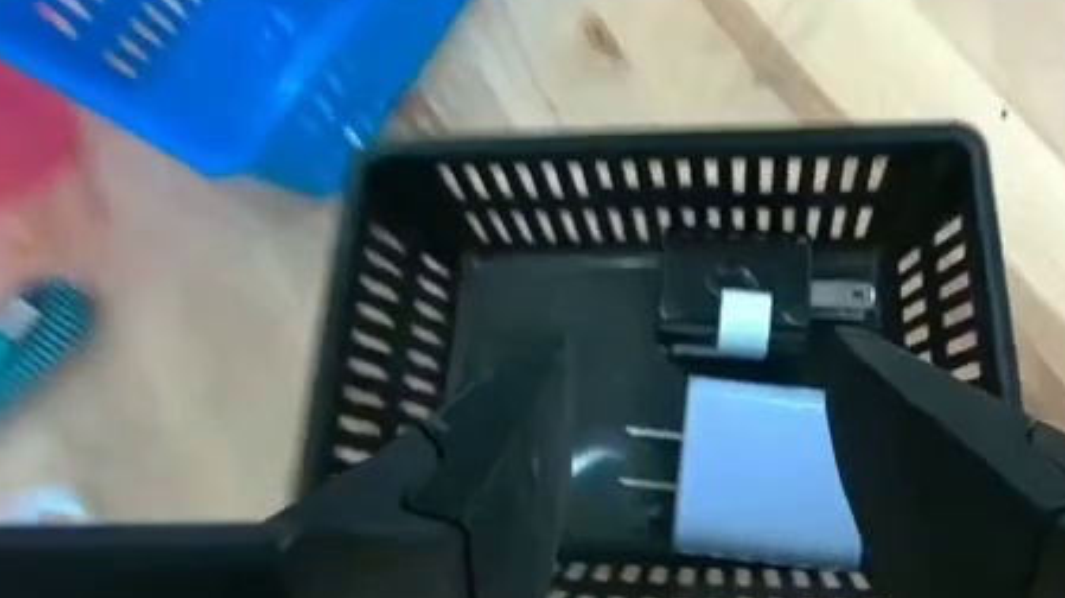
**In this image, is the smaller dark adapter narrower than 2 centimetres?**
No.

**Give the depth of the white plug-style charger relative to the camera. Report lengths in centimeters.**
Roughly 18.3 centimetres.

